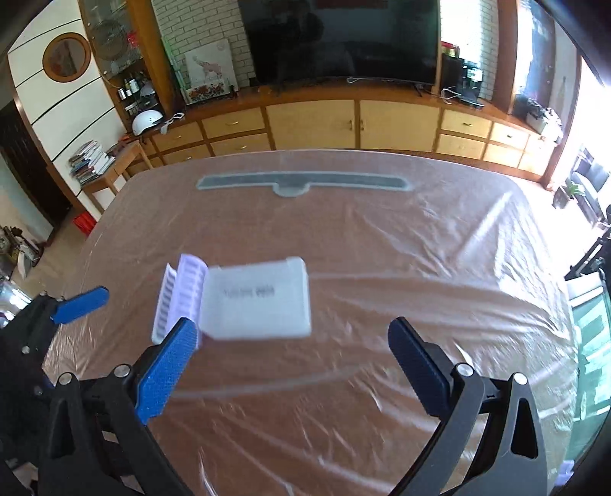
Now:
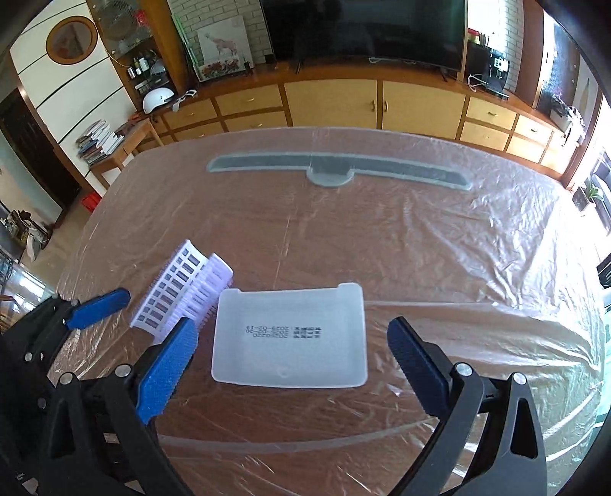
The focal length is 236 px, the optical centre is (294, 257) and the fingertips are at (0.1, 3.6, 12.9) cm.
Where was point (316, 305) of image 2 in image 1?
[270, 275]
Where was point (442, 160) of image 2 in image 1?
[386, 169]
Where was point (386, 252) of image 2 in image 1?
[330, 241]
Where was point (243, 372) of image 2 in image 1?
[221, 330]
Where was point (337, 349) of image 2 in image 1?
[286, 305]
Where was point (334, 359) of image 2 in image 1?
[285, 313]
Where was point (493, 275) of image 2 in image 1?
[424, 253]
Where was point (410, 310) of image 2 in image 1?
[348, 281]
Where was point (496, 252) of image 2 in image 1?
[429, 236]
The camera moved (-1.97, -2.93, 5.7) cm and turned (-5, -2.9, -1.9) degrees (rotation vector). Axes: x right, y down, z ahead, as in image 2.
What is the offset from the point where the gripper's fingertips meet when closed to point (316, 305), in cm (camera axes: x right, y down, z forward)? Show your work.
In image 1: (270, 275)
Lens distortion: small
With the camera's turn undone = (270, 275) rotated by (5, 2.9, 1.9) degrees = (282, 254)
Parallax in y = 254 - 305 = -51 px
Pixels from centre = 254 - 257 = -3 px
Depth = (focal length * move down - pixels from centre * move ahead) / parallax = (236 * (-2.93) - (-3) * 5.7) / (-51) = (-691.48 - (-17.1)) / (-51) = -674.38 / (-51) = 13.2 cm
Right of the camera = (x - centre x) * depth / focal length = (316 - 294) * 13.2 / 236 = 1.2 cm
Down from the camera = (y - centre y) * depth / focal length = (305 - 257) * 13.2 / 236 = 2.7 cm
Offset = (right, down, depth) - fingertips = (1.2, 2.7, 13.2) - (0.1, 3.6, 12.9) = (1.1, -0.9, 0.3) cm
Between the fingers? maybe
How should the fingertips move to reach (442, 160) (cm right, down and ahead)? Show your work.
In image 1: (386, 169)
Lens distortion: too large to triangulate
Depth by eye ~ 19.5 cm
Right of the camera ~ 15.5 cm
Down from the camera ~ -10.1 cm
Offset = (right, down, depth) - fingertips = (15.5, -10.1, 19.5) - (0.1, 3.6, 12.9) = (15.4, -13.7, 6.6) cm
Between the fingers? no
